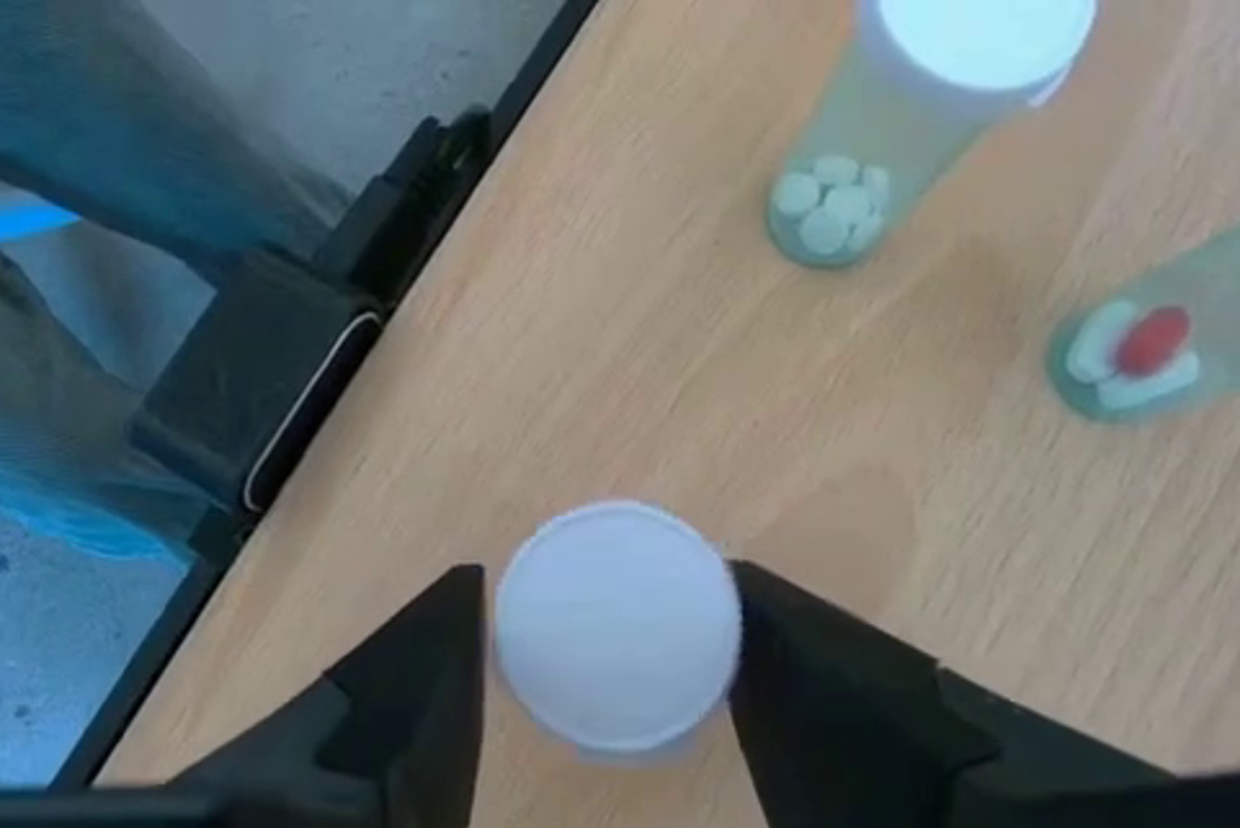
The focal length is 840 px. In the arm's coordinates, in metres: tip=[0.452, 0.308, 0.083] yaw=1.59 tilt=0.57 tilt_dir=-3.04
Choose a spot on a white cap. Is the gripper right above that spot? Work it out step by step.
White cap: at (620, 604)
Spot straight below the gripper: (617, 603)
Gap right in the picture ≈ -0.001 m
Gap up in the picture ≈ -0.001 m
Picture right, in the arm's axes = (cos(yaw), sin(yaw)) = (cos(1.59), sin(1.59)) = (-0.019, 1.000)
Picture up, in the arm's axes = (-sin(yaw), cos(yaw)) = (-1.000, -0.019)
Move = gap right × picture right + gap up × picture up = -0.001 × (-0.019, 1.000) + (-0.001) × (-1.000, -0.019) = (0.001, -0.001) m
Goal = tip + move = (0.452, 0.308) + (0.001, -0.001) = (0.453, 0.307) m
Distance to move = √(0.001² + (-0.001)²) = 0.001 m
Lined up (within 0.02 m)? 0.001 < 0.02, so yes
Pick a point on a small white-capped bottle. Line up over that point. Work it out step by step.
Small white-capped bottle: at (1238, 321)
Spot straight below the gripper: (617, 603)
Gap right in the picture ≈ 0.088 m
Gap up in the picture ≈ 0.039 m
Picture right, in the arm's axes = (cos(yaw), sin(yaw)) = (cos(1.59), sin(1.59)) = (-0.019, 1.000)
Picture up, in the arm's axes = (-sin(yaw), cos(yaw)) = (-1.000, -0.019)
Move = gap right × picture right + gap up × picture up = 0.088 × (-0.019, 1.000) + 0.039 × (-1.000, -0.019) = (-0.041, 0.087) m
Goal = tip + move = (0.452, 0.308) + (-0.041, 0.087) = (0.411, 0.395) m
Distance to move = √((-0.041)² + 0.087²) = 0.096 m
Lined up before the move (within 0.02 m)? 0.096 ≥ 0.02, so no
